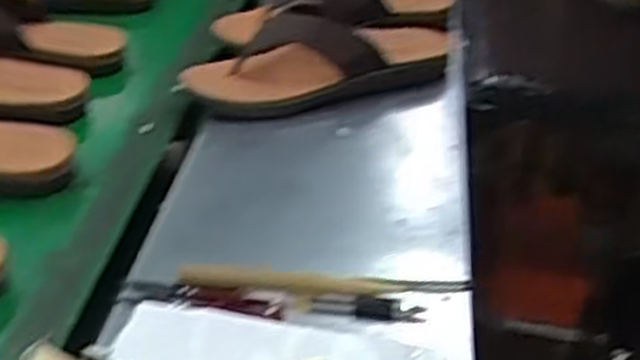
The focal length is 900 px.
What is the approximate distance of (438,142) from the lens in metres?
0.851

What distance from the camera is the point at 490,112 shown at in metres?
0.898

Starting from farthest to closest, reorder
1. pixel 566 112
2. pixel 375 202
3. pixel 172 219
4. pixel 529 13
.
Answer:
1. pixel 529 13
2. pixel 566 112
3. pixel 375 202
4. pixel 172 219

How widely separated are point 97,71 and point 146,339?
468mm

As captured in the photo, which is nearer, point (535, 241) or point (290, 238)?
point (290, 238)

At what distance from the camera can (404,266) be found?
2.670 feet

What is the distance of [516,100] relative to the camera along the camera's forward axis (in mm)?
905

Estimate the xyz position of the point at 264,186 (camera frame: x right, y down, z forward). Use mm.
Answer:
(-48, 6, 772)

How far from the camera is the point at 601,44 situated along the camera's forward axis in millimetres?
1006

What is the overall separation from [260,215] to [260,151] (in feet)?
0.245

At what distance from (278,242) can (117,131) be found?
235mm

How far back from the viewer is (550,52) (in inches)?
40.02

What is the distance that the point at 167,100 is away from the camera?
36.38 inches

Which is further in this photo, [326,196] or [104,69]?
[104,69]

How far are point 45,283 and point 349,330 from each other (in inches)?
9.51

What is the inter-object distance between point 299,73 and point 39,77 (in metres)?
0.262

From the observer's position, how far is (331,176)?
2.630 ft

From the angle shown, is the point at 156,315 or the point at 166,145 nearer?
the point at 156,315

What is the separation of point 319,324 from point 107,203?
231 millimetres

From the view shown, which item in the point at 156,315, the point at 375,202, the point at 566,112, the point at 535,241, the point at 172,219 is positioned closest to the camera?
the point at 156,315

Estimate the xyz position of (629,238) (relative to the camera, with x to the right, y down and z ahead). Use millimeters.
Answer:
(447, 86, 1322)

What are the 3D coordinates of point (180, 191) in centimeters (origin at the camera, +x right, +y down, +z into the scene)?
(-11.7, 1.0, 75.1)

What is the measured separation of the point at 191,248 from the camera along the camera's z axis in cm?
73.8
